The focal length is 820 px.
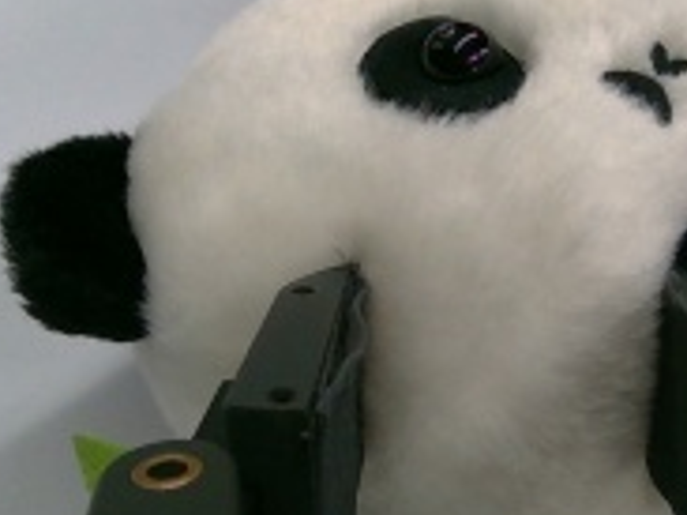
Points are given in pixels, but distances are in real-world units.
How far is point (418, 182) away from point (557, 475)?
0.159 ft

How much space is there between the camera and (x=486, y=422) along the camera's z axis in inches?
4.59

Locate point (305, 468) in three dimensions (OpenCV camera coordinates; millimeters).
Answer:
(-3, 19, 73)

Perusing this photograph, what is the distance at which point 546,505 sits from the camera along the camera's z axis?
11.2 cm

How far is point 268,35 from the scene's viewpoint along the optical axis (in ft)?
0.467

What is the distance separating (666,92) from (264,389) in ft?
0.264

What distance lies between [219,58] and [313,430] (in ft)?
0.291

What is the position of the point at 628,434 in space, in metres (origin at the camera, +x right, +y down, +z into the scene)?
(0.035, 0.022, 0.097)

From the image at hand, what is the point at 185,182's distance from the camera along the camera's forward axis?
5.51 inches

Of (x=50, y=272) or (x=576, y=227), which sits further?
(x=50, y=272)

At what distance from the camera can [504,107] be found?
0.126 meters

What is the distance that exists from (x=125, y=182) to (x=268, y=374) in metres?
0.078

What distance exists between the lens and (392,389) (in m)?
0.111

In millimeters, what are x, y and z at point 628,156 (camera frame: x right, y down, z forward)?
(42, -15, 116)

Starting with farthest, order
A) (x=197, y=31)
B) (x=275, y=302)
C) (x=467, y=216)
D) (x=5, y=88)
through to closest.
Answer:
(x=197, y=31) → (x=5, y=88) → (x=467, y=216) → (x=275, y=302)

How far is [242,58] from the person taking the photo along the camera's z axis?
142mm

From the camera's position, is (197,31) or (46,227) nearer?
(46,227)

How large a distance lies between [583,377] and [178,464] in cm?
4.9

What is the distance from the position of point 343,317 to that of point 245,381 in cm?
2.0

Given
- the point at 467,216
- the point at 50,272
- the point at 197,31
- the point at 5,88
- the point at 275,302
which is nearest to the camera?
the point at 275,302

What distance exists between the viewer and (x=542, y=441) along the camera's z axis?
0.103 meters

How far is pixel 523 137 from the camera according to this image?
121 mm

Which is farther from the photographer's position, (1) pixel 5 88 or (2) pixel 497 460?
(1) pixel 5 88
